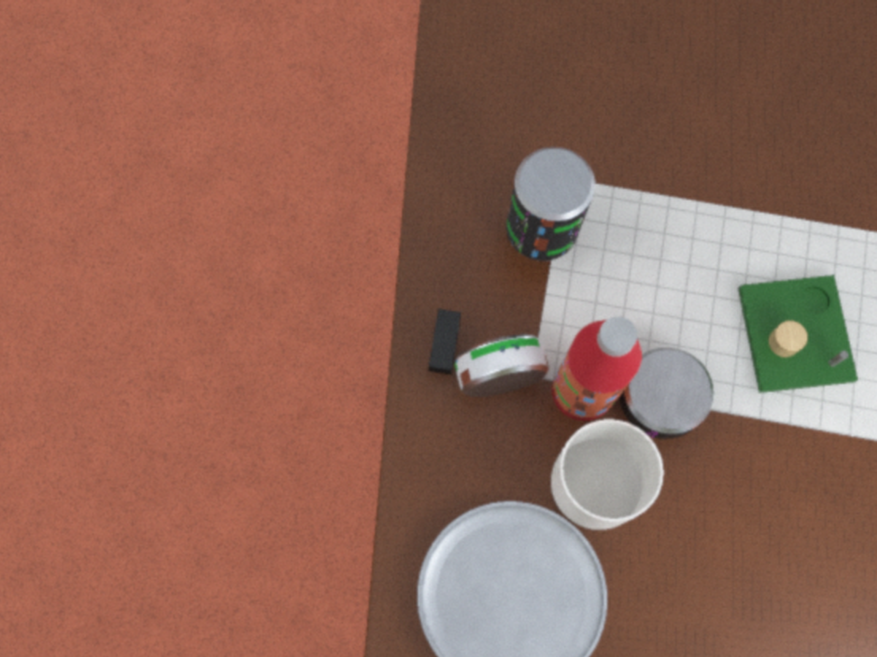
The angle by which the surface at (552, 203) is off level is 0°.
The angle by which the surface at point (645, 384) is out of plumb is 90°.
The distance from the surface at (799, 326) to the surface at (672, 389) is 14.3 centimetres.
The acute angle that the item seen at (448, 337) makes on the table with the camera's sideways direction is 81°.
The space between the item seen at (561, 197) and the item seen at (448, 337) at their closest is 9.1 centimetres.
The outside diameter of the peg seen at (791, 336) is 3.0 centimetres.
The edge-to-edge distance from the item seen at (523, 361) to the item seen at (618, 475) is 6.4 centimetres.
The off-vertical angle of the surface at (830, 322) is 90°.
